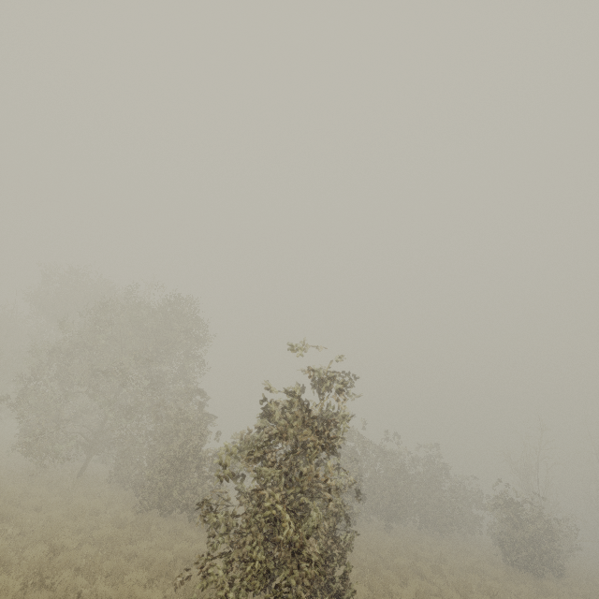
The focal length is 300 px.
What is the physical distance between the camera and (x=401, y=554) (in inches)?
625

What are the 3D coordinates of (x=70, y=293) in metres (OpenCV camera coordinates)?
(-20.10, -0.53, 26.31)

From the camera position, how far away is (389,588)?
35.1 feet

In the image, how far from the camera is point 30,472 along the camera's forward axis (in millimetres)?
15930

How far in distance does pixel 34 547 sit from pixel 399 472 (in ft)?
73.3

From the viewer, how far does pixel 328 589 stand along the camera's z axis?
24.7 ft

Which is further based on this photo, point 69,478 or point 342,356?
point 69,478

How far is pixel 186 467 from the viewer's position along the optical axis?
1383 cm

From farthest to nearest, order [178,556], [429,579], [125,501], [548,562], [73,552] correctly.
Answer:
[548,562]
[125,501]
[429,579]
[178,556]
[73,552]

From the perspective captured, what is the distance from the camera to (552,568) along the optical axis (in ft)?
61.0

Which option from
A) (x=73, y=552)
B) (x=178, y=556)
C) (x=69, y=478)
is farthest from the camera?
(x=69, y=478)

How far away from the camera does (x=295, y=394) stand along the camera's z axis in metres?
5.56

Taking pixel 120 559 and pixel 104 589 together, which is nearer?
pixel 104 589

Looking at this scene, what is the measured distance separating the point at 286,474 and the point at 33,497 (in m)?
14.5

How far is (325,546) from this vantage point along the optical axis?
6984 millimetres

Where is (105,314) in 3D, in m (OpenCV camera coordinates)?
(-11.63, 0.92, 17.94)

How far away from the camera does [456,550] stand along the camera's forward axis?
20.4 meters

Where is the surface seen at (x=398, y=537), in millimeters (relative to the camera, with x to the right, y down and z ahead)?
(7068, 17050, 21438)

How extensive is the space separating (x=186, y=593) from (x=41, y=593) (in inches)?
124

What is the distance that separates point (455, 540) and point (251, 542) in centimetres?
2823

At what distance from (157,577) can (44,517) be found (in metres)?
5.76

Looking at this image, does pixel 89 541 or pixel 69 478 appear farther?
pixel 69 478

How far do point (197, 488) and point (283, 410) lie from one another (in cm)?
1021
